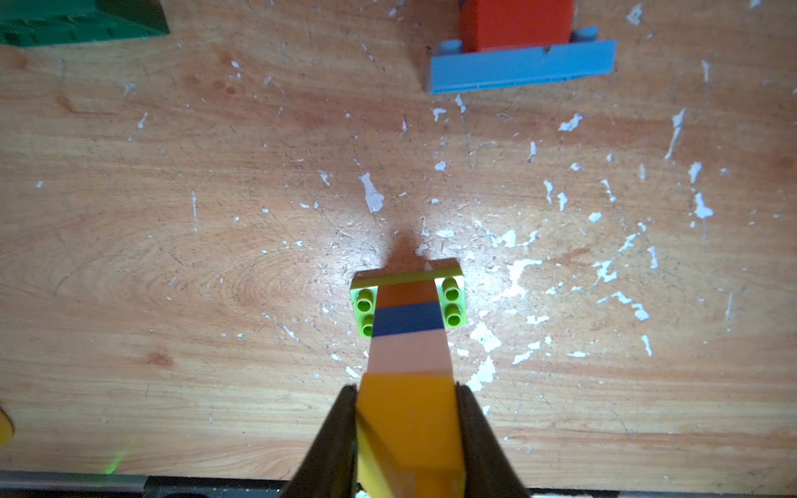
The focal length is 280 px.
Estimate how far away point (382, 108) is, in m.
0.129
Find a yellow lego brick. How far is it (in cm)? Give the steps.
Position in the image: (405, 403)
Opposite edges: (360, 420), (458, 423)
Size in pixels = sqrt((458 - 360)**2 + (423 - 420)**2) = 98 px
Physical size ~ 2.6 cm
Distance from the camera = focal length * physical size / size in pixels = 280 * 2.6 / 98 = 7.4 cm
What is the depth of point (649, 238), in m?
0.155
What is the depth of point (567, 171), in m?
0.141
